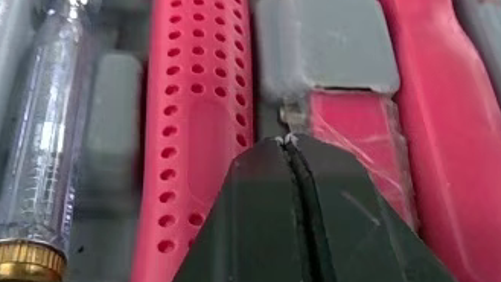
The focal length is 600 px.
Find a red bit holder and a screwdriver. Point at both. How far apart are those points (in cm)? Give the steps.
Red bit holder: pixel (200, 70), depth ~ 11.5 cm
Screwdriver: pixel (477, 212), depth ~ 10.0 cm
Offset in the image plane ~ 5.3 cm
Depth offset = 11.5 - 10.0 = 1.5 cm
Total distance = sqrt(offset in the image plane**2 + depth offset**2) = sqrt(5.3**2 + 1.5**2) = 5.5 cm
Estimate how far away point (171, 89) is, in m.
0.11
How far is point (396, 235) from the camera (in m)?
0.07
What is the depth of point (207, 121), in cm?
10.8
